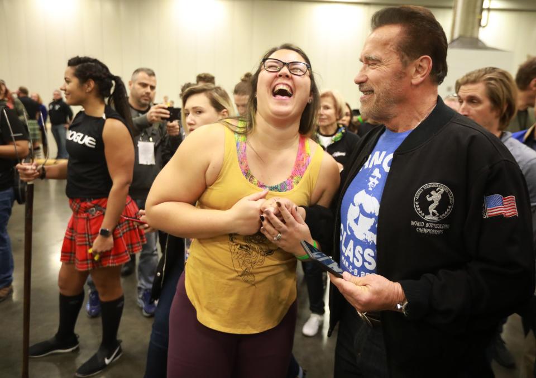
the woman in black tank top located at 92,208 maximum length - 1.50 metres.
object width the black knee-high sock located at 111,321 - 0.08 metres.
depth at the black nike sneaker located at 53,347 - 2.50 metres.
sensor-to-woman in black tank top located at 92,208 distance - 2.32 metres.
the black nike sneaker located at 53,347 longest visible dimension - 0.26 metres.
the man holding smartphone located at 144,173 longest visible dimension - 1.50 metres.
closer to viewer the black knee-high sock located at 111,321 vs the man holding smartphone located at 144,173 - The black knee-high sock.
